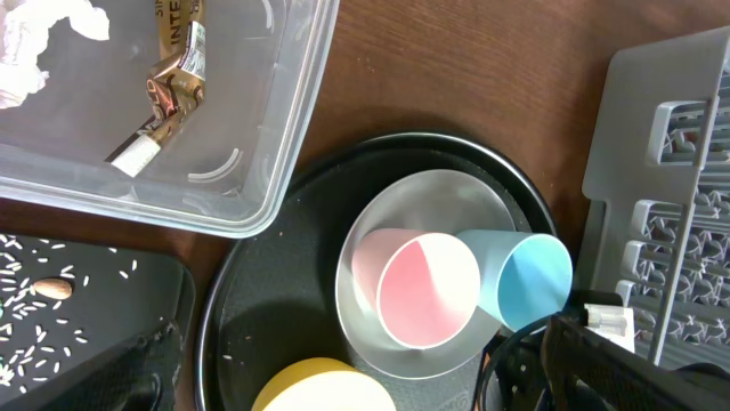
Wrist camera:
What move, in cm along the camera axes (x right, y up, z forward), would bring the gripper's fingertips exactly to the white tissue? (-17.4, 11.8, 9.6)
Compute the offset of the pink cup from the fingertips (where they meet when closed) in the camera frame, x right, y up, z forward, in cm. (3.3, -0.6, 15.1)
